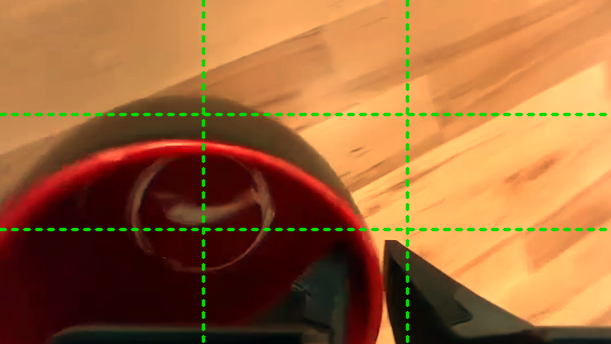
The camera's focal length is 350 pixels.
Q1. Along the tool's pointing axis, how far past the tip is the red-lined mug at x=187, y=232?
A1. 5 centimetres

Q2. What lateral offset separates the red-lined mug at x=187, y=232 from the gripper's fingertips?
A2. 8 centimetres left

